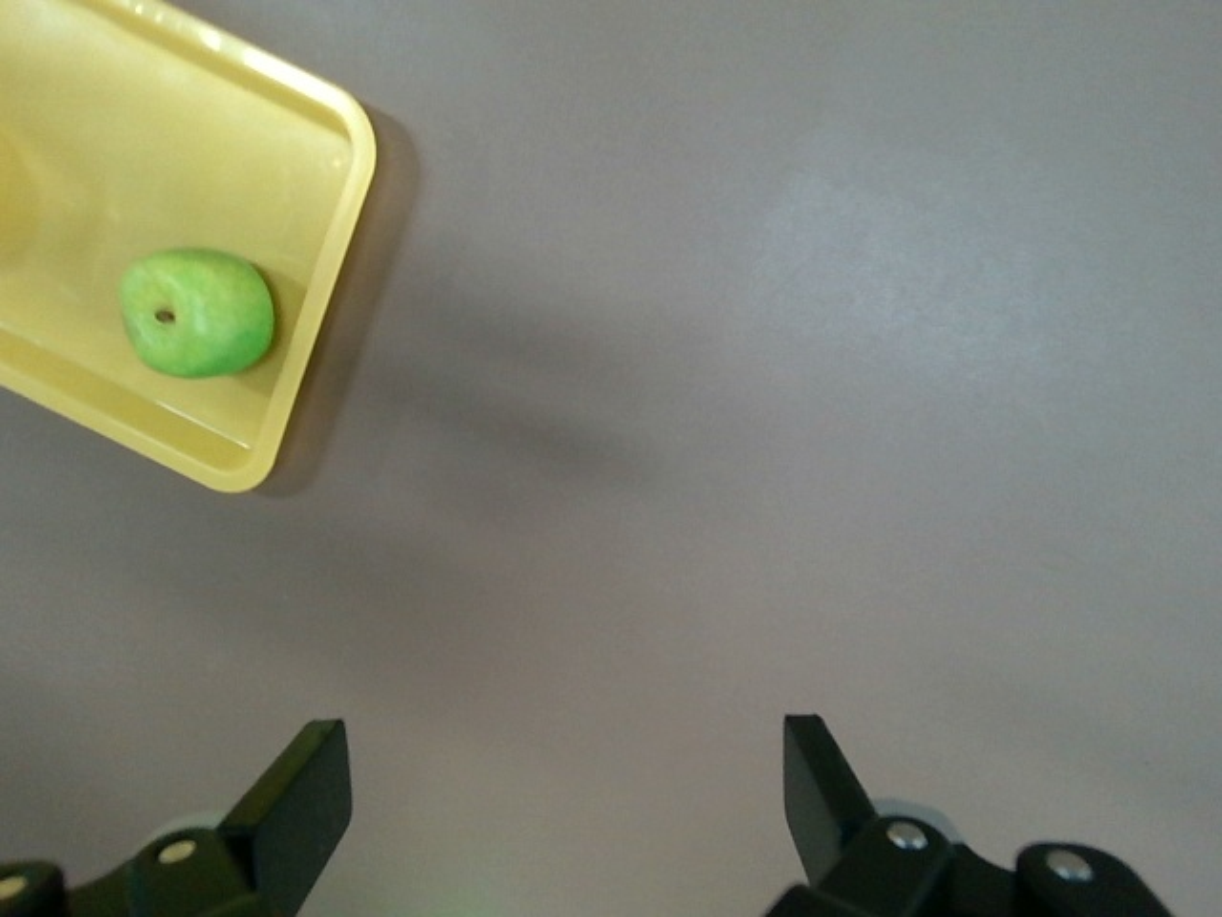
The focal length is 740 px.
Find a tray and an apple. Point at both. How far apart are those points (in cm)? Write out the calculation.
Tray: at (115, 151), depth ≈ 46.5 cm
Apple: at (195, 314), depth ≈ 40.8 cm
Offset across the image ≈ 14.2 cm
Depth offset = 46.5 - 40.8 = 5.7 cm
Total distance = sqrt(offset across the image^2 + depth offset^2) = sqrt(14.2^2 + 5.7^2) = 15.3 cm
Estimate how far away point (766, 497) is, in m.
0.46
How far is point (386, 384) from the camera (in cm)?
48.0
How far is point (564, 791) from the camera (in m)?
0.53
